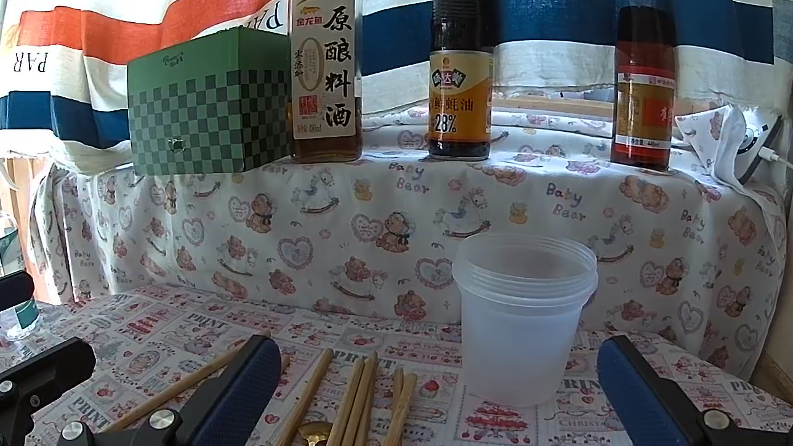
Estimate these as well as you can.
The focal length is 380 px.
Relative to the translucent plastic cup, is steering to the left a move away from or toward it?
Answer:
away from
Which image direction, left or right, takes a centred tool away from the translucent plastic cup?
Answer:
left
